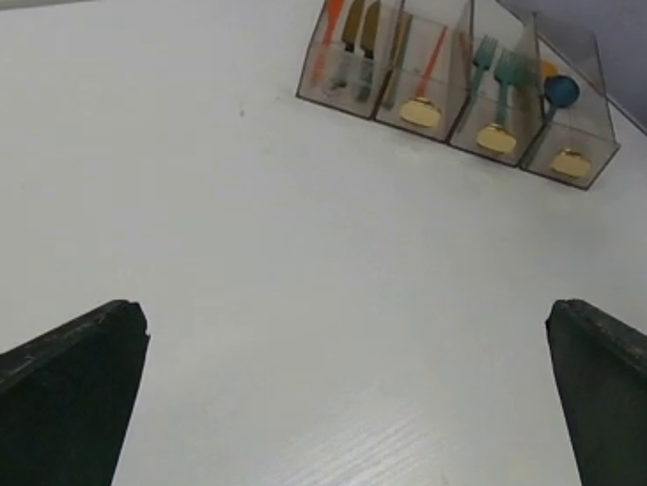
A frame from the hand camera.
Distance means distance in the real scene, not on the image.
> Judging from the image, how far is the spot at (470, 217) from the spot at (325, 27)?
~0.280 meters
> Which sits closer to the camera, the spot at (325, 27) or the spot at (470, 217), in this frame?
The spot at (470, 217)
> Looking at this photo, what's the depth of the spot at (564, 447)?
~0.501 meters
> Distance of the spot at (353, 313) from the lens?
~0.533 meters
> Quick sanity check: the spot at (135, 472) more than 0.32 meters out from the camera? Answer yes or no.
Yes
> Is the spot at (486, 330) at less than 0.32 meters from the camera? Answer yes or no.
No
